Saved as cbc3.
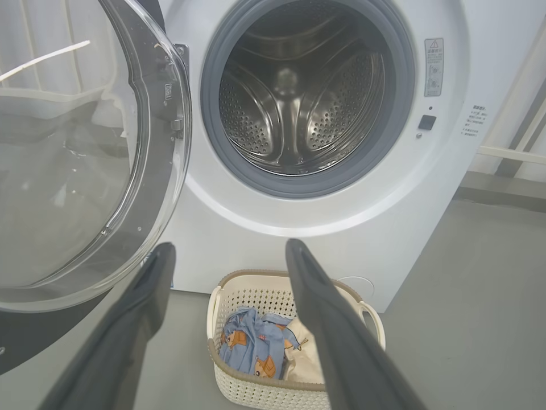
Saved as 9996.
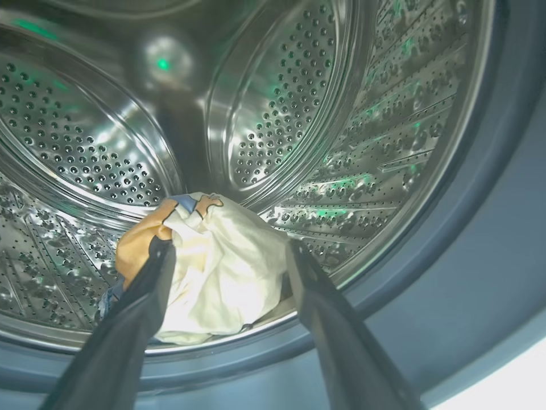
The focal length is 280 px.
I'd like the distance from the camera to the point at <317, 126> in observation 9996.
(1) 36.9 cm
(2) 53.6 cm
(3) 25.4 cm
1

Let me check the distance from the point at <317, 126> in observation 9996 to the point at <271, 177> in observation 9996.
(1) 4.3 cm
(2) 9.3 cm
2

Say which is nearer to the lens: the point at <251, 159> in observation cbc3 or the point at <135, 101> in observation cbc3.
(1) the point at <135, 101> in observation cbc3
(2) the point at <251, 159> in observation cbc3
1

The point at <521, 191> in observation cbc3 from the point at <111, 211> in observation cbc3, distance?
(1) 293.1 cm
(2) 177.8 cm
2

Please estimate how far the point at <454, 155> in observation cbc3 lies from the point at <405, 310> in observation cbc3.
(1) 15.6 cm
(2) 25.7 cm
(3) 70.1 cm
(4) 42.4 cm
4

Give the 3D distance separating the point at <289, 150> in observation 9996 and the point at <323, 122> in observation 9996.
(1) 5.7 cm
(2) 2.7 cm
1

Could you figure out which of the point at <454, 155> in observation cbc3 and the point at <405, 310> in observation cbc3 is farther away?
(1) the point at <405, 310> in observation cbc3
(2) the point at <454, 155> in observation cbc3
1

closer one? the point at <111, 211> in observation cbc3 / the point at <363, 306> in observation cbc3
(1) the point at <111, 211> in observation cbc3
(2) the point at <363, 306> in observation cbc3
1

